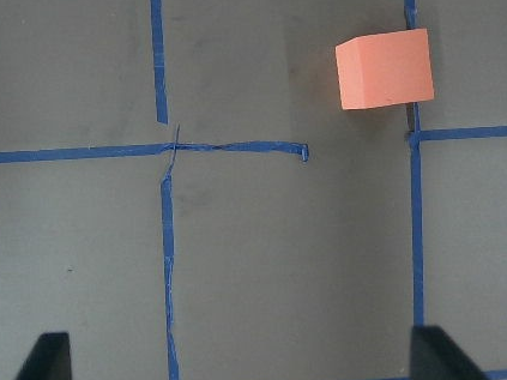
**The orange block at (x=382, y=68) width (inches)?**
3.1 in.

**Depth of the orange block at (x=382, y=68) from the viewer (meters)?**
0.461 m.

